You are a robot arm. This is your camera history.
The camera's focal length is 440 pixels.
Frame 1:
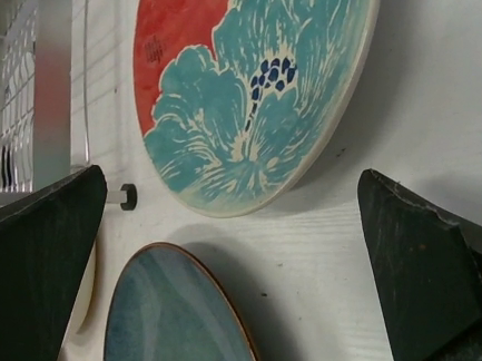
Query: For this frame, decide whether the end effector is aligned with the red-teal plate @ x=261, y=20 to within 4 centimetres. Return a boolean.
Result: true
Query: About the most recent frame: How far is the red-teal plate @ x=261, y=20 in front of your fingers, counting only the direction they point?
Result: about 11.1 centimetres
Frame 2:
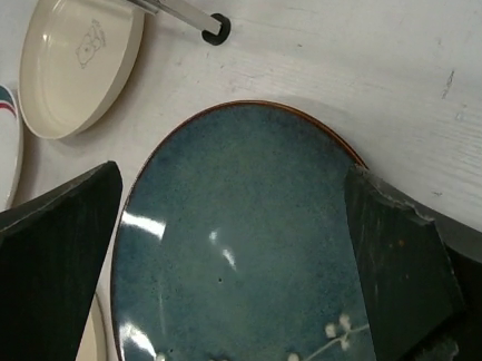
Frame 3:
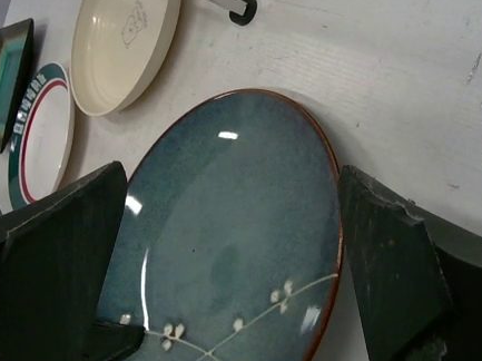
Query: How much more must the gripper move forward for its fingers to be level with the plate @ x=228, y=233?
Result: about 4.4 centimetres
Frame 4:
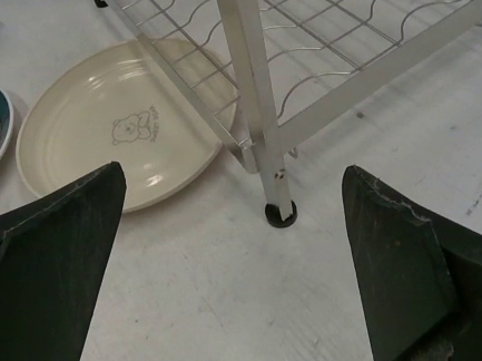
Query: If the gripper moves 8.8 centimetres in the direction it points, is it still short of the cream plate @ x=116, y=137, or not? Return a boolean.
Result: true
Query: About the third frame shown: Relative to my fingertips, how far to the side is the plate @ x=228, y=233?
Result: left: 0.8 centimetres
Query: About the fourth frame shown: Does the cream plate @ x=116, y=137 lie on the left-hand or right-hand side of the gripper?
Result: left
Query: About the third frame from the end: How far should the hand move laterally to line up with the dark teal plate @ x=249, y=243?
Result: right: 0.6 centimetres
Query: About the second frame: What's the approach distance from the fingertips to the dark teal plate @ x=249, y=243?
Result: about 3.1 centimetres
